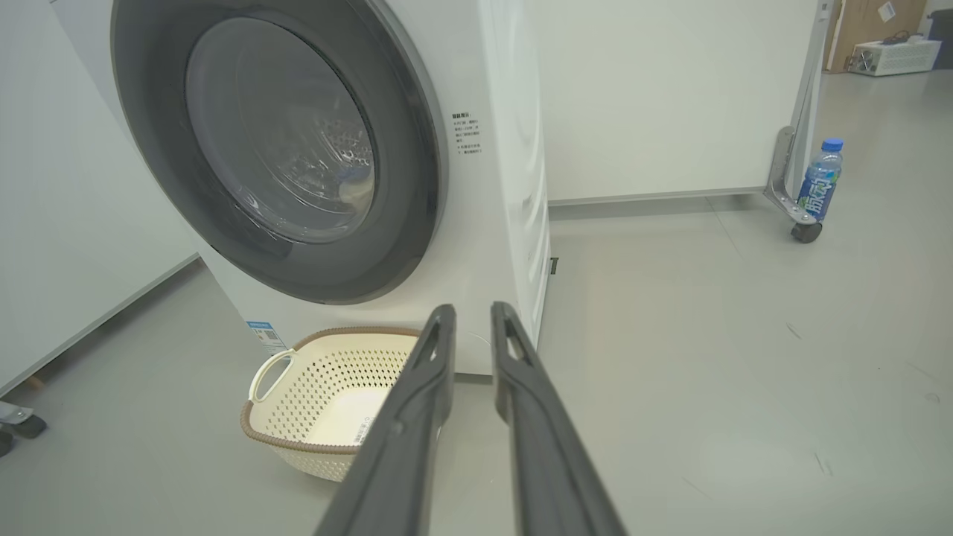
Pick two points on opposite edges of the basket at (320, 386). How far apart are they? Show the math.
Physical size: about 22.8 cm
Opposite edges: (282, 458), (352, 328)
Apparent size = sqrt((352 - 282)^2 + (458 - 328)^2) = 148 px
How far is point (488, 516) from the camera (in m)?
0.487
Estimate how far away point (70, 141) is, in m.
0.959
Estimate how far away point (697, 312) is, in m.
0.731
